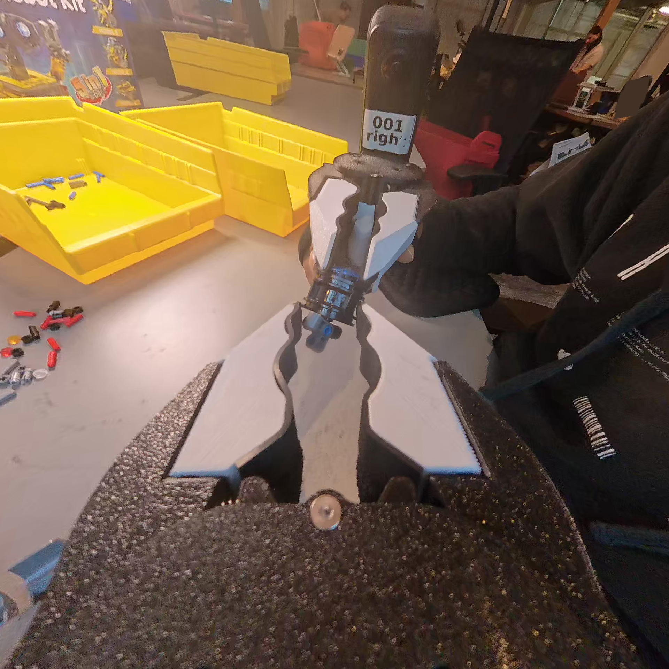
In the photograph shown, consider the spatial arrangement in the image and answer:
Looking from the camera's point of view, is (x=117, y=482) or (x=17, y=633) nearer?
(x=117, y=482)

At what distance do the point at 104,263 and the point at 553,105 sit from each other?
13.048 ft

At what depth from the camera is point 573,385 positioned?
21.3 centimetres

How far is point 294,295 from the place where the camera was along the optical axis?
352 mm

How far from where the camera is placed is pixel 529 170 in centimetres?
298.0

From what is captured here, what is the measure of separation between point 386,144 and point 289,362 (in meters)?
0.220

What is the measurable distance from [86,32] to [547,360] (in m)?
0.758

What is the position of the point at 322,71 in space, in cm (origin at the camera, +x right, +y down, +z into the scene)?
(-10.9, -231.7, 247.0)

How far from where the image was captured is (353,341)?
0.315 meters

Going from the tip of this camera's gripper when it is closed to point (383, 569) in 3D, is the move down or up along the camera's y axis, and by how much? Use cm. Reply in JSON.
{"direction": "down", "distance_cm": 5.2}

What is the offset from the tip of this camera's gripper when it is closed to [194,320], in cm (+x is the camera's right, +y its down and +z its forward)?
(-14.9, -0.1, 14.8)

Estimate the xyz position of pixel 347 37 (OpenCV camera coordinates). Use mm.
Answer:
(114, -2584, 2438)

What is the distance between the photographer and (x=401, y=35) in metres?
0.172

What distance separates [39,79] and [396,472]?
68.2cm

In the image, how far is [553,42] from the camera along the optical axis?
0.910 meters

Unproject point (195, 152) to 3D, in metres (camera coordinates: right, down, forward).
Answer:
(-0.184, -0.240, 0.370)

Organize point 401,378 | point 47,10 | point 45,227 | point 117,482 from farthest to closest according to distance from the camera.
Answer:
point 47,10, point 45,227, point 401,378, point 117,482

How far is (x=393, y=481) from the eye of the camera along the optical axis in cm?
6.0

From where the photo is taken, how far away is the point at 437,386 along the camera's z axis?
0.085 m

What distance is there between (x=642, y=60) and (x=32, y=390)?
709.8 centimetres

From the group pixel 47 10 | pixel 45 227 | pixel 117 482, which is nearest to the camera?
pixel 117 482

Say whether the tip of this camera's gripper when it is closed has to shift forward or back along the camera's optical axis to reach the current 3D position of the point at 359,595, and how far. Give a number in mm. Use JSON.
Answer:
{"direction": "back", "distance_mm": 110}

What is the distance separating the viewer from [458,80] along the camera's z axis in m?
1.132

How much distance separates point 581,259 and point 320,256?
279mm

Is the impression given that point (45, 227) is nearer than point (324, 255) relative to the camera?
No

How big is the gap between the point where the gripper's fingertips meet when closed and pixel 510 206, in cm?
32.0

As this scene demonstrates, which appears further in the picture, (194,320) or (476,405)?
(194,320)
